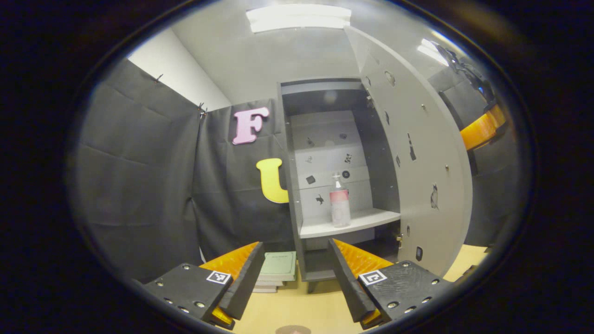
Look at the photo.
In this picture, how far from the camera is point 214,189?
Roughly 87.3 centimetres.

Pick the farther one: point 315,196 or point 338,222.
Point 315,196.

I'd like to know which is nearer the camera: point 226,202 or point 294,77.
Point 226,202.

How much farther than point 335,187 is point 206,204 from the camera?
Roughly 38.3 centimetres.

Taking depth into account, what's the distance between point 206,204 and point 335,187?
Roughly 85.2 centimetres.

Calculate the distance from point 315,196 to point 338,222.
Roughly 26.9 centimetres.

